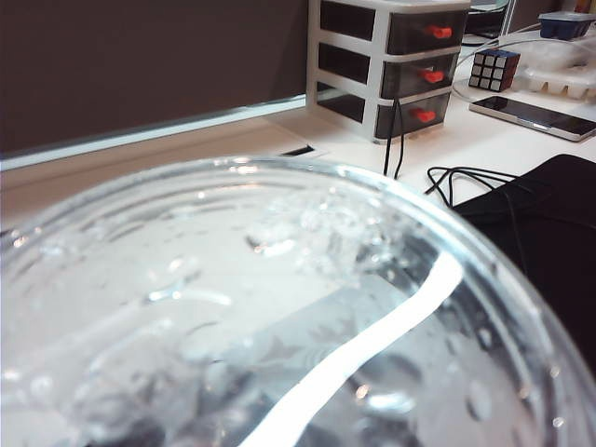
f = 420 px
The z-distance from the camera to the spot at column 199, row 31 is 49.4 centimetres.
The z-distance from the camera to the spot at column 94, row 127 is 47.4 centimetres.
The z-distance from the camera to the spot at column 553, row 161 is 50.3 centimetres.
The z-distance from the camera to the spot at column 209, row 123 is 57.0 centimetres.
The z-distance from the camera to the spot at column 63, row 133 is 45.8 centimetres.
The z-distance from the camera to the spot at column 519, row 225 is 37.5 centimetres.
